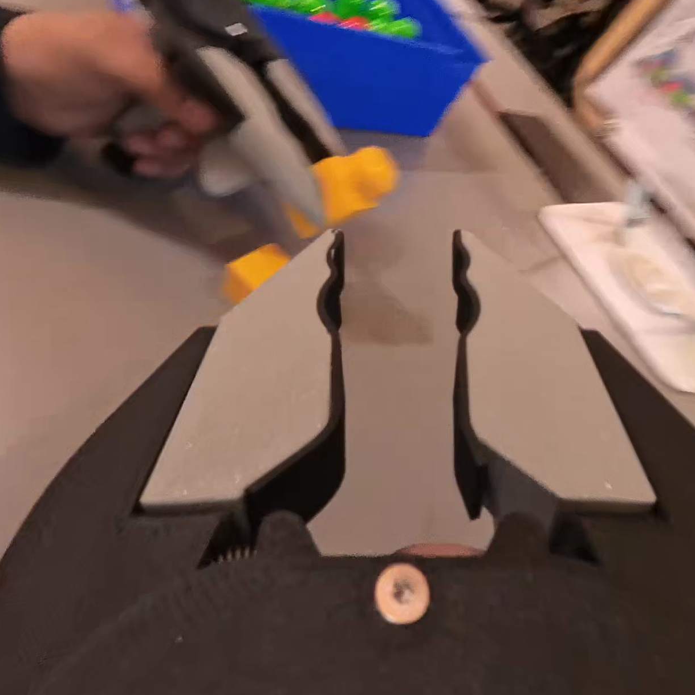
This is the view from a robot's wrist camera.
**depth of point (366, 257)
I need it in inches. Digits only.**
13.7

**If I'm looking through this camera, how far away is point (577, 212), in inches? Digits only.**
18.8

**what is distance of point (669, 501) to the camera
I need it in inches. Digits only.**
2.4

